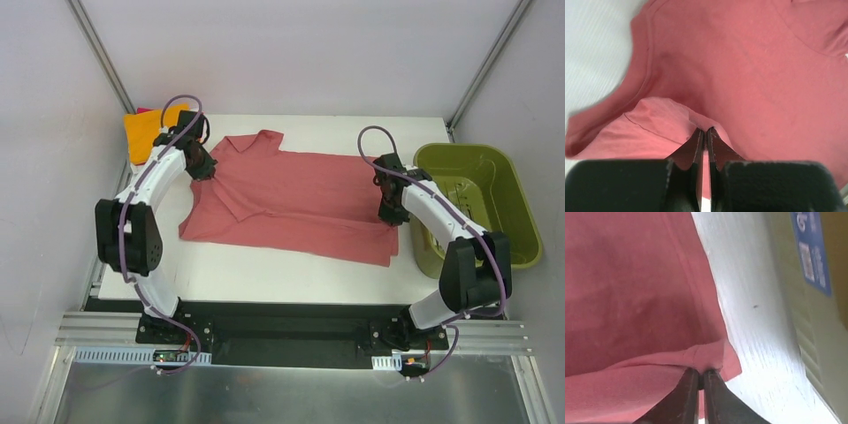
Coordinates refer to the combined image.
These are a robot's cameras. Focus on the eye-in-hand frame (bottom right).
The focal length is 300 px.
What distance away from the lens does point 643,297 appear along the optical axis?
0.206 metres

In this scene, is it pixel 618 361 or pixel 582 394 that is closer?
pixel 582 394

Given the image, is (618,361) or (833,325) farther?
(618,361)

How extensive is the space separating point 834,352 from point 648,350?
12.4cm

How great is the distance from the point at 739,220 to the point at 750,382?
13.6cm

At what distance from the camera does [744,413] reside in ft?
0.272

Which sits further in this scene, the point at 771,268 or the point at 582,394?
the point at 771,268

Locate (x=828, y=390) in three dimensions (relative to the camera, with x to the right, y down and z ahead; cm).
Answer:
(7.8, 4.6, 18.7)

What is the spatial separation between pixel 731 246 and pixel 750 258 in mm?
17

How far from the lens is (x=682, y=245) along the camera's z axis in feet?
0.651

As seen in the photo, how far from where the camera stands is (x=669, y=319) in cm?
20.9

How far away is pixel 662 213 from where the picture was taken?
0.190m

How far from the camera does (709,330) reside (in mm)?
215

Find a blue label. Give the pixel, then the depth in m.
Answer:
(807,226), 0.129 m

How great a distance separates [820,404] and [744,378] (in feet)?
0.308

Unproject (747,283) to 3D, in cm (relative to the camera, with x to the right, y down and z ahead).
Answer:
(3.1, -2.5, 22.2)

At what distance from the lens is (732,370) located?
0.811 ft

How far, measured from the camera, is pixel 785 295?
233mm
